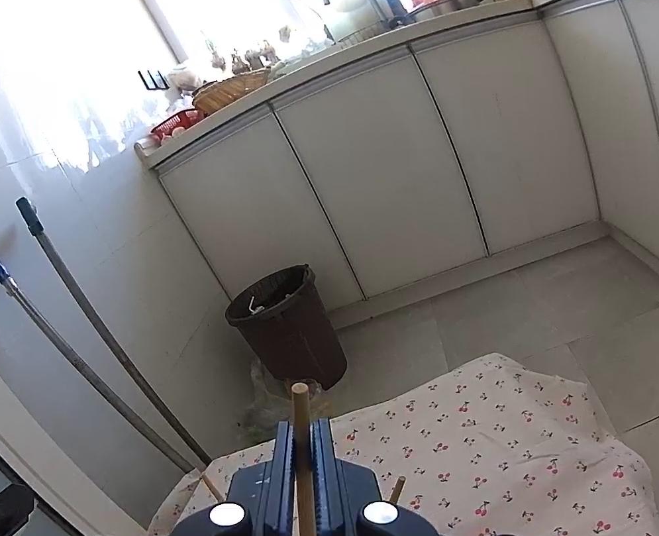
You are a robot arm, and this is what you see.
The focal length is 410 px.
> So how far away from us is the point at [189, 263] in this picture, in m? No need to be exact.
1.15 m.
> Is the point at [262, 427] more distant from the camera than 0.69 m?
Yes.
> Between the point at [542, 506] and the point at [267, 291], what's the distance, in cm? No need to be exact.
96 cm.
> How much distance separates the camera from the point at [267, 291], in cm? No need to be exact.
117 cm.
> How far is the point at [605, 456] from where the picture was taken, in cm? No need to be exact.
32 cm.
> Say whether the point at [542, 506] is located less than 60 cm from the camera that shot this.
Yes.
